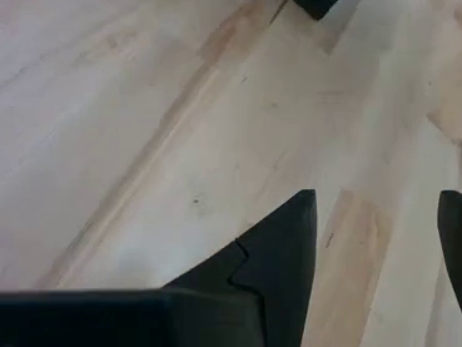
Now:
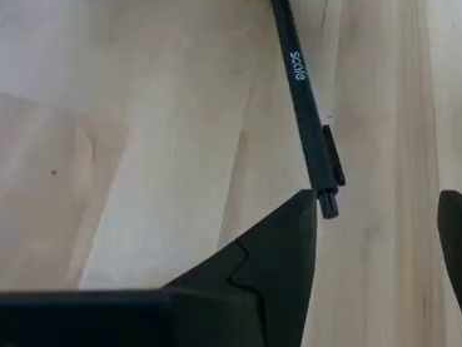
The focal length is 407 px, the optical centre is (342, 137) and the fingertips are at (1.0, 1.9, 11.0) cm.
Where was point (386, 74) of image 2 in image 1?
out of view
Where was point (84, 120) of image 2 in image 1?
[375, 210]
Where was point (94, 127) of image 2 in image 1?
[379, 215]
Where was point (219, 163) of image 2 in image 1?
[432, 266]
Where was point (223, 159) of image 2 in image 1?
[434, 265]
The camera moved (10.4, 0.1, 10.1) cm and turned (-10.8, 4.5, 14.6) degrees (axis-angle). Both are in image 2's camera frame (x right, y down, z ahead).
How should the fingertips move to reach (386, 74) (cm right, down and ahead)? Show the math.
In image 1: out of view, so can't triangulate
Estimated depth ~ 25.4 cm
Right of the camera = (x - centre x) * depth / focal length = (386 - 342) * 25.4 / 407 = 2.7 cm
Down from the camera = (y - centre y) * depth / focal length = (74 - 137) * 25.4 / 407 = -3.9 cm
From the fingertips = (right, down, depth) - fingertips = (2.7, -3.9, 25.4) - (1.0, 1.9, 11.0) = (1.7, -5.8, 14.4) cm
Between the fingers? no
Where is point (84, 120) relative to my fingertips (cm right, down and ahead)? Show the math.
In image 1: (375, 210)
Lens distortion: small
Without the rotation = (375, 210) rotated by (10.8, -4.5, -14.6) degrees = (350, 127)
Parallax in x = 350 - 84 = 266 px
Pixels from centre = 350 - 342 = 8 px
Depth = (focal length * move right - pixels from centre * move ahead) / parallax = (407 * 10.4 - 8 * 10.1) / 266 = (4232.8 - 80.8) / 266 = 4152 / 266 = 15.6 cm
Right of the camera = (x - centre x) * depth / focal length = (84 - 342) * 15.6 / 407 = -9.9 cm
Down from the camera = (y - centre y) * depth / focal length = (120 - 137) * 15.6 / 407 = -0.7 cm
From the fingertips = (right, down, depth) - fingertips = (-9.9, -0.7, 15.6) - (1.0, 1.9, 11.0) = (-10.9, -2.6, 4.6) cm
Between the fingers? no
